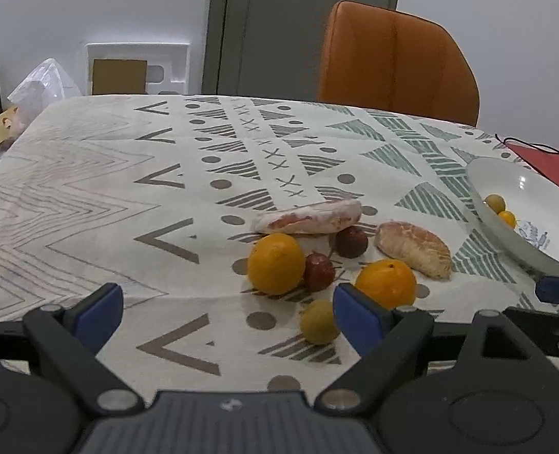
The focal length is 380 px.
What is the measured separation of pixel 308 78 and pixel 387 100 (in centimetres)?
97.6

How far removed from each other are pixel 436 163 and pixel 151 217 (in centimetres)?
34.6

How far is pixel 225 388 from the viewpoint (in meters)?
0.18

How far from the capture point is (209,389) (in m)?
0.18

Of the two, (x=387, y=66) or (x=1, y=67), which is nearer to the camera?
(x=387, y=66)

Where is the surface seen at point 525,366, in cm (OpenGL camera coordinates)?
(5.4, -3.1, -6.7)

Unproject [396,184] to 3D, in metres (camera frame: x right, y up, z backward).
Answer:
(0.121, 0.042, -0.379)

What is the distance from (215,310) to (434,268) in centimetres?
17.2

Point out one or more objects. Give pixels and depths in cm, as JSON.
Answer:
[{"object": "table", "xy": [91, 184], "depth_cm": 29.4}]

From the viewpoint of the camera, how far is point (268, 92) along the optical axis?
1721 mm

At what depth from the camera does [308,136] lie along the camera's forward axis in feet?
1.44

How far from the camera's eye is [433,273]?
28.3cm

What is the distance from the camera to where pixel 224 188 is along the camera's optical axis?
322 millimetres

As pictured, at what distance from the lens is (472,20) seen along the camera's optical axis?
1.14 meters

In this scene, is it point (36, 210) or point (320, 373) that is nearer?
point (320, 373)

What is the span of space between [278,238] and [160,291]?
0.08 meters

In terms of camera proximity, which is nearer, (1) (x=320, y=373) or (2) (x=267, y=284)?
(1) (x=320, y=373)

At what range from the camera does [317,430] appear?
0.181 feet
